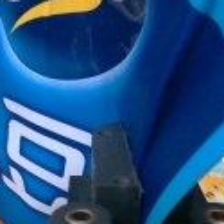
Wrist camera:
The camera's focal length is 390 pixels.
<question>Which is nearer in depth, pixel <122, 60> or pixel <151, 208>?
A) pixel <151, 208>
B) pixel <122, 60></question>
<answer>A</answer>
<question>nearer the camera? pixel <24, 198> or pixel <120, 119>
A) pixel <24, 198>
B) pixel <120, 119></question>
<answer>B</answer>
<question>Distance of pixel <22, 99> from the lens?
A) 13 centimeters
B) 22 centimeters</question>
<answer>A</answer>
